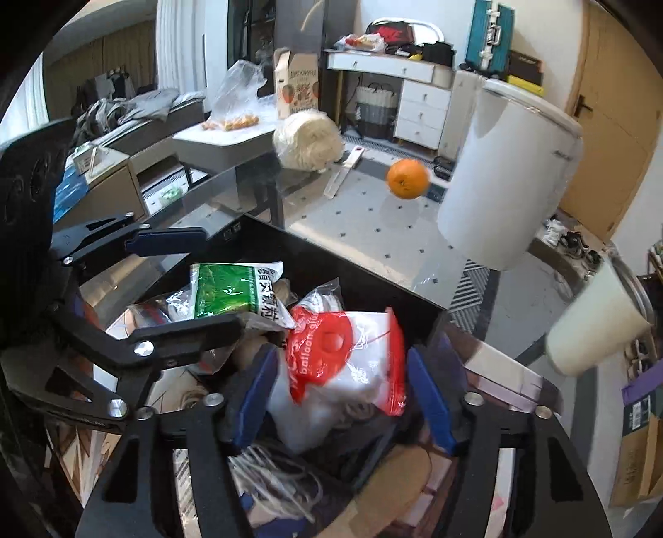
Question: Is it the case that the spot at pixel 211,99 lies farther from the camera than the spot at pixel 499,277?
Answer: Yes

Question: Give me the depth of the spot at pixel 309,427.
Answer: About 4.7 in

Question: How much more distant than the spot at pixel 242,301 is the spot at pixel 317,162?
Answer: About 10.4 in

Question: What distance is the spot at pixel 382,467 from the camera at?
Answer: About 5.8 in

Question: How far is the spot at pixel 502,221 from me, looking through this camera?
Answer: About 9.9 in

